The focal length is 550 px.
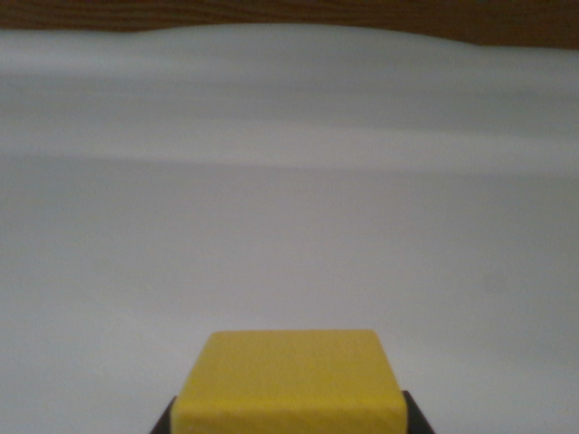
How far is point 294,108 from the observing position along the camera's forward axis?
0.326 metres

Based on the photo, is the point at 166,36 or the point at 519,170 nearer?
the point at 166,36

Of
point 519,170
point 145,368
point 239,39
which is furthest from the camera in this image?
point 145,368

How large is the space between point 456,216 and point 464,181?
0.022 m

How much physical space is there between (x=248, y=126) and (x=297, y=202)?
54 mm

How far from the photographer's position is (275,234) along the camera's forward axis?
0.339 m

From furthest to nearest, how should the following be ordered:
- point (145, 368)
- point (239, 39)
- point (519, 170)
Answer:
point (145, 368) > point (519, 170) > point (239, 39)

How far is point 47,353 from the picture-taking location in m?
0.354

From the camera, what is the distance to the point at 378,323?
0.345 metres

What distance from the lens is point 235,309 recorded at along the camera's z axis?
346mm

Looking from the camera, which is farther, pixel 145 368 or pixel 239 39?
pixel 145 368

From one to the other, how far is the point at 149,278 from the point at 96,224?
4.6 cm

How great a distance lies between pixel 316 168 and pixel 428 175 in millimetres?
67

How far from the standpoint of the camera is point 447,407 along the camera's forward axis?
0.351 metres

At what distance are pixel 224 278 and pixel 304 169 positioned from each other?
3.29 inches

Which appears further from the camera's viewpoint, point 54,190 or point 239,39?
point 54,190

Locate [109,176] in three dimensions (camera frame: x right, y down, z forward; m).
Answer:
(-0.112, -0.028, 0.336)

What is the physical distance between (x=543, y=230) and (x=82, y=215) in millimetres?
279

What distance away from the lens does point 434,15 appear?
1.037 feet

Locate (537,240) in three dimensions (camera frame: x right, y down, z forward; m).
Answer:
(0.147, 0.011, 0.336)

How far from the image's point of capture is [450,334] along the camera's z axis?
0.345 m

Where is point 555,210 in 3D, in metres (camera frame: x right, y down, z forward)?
(0.156, -0.008, 0.333)

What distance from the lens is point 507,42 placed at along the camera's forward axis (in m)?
0.319
